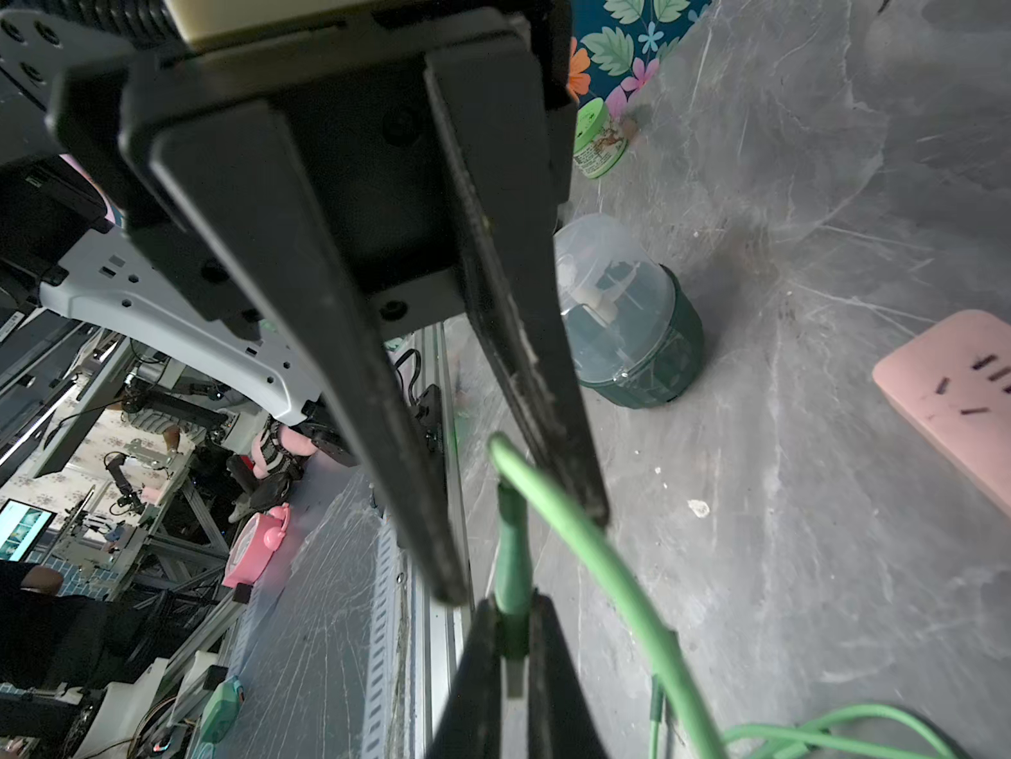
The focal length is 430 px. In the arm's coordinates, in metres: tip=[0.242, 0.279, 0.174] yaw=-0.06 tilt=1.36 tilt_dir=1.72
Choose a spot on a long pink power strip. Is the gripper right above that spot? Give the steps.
Long pink power strip: at (952, 378)
Where the gripper would land: (780, 736)
Gap right in the picture ≈ 0.117 m
Gap up in the picture ≈ 0.089 m
Picture right, in the arm's axes = (cos(yaw), sin(yaw)) = (cos(-0.06), sin(-0.06)) = (0.998, -0.060)
Picture up, in the arm's axes = (-sin(yaw), cos(yaw)) = (0.060, 0.998)
Move = gap right * picture right + gap up * picture up = 0.117 * (0.998, -0.060) + 0.089 * (0.060, 0.998) = (0.122, 0.082) m
Target = tip + move = (0.242, 0.279) + (0.122, 0.082) = (0.364, 0.361) m
Length of the move = sqrt(0.122^2 + 0.082^2) = 0.147 m
Lined up (within 0.02 m)? 0.147 >= 0.02, so no
